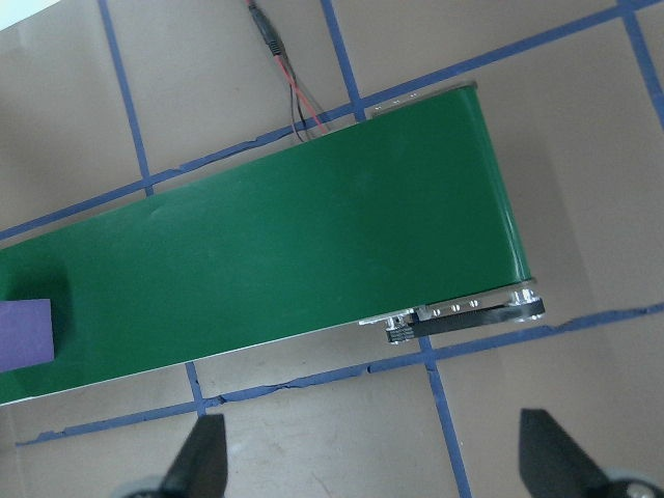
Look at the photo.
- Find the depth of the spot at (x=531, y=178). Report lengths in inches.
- 16.2 inches.
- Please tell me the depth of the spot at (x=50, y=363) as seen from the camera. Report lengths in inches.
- 18.0 inches.
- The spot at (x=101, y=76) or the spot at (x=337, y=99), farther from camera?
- The spot at (x=101, y=76).
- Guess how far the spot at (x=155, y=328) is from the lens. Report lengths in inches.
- 16.8 inches.
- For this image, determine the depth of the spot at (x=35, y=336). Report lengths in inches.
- 17.4 inches.
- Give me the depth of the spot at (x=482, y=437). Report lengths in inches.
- 16.5 inches.
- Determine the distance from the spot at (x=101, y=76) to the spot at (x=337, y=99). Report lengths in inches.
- 10.8 inches.
